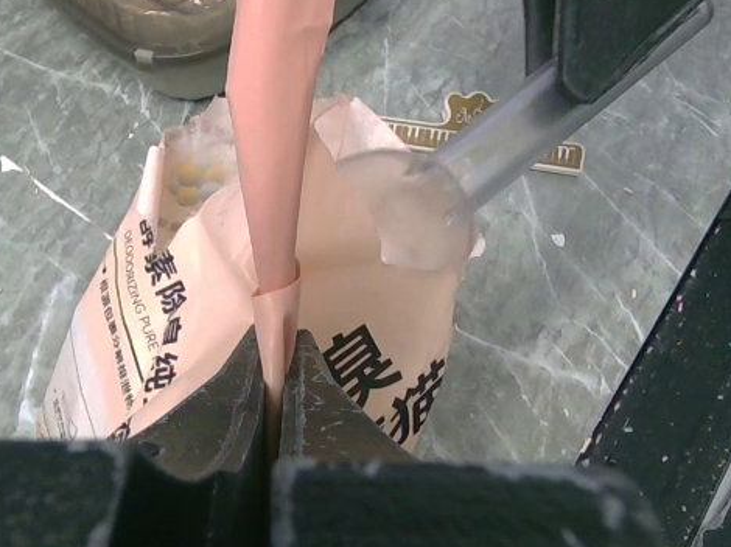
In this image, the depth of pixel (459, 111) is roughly 0.43 meters.
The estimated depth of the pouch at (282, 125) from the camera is 0.11 meters.
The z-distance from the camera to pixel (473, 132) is 0.20 meters.
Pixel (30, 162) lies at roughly 0.42 meters from the camera.
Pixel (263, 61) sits 0.10 meters from the camera.
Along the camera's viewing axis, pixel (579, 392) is 0.36 meters out.
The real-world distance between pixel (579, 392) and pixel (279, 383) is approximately 0.29 meters.
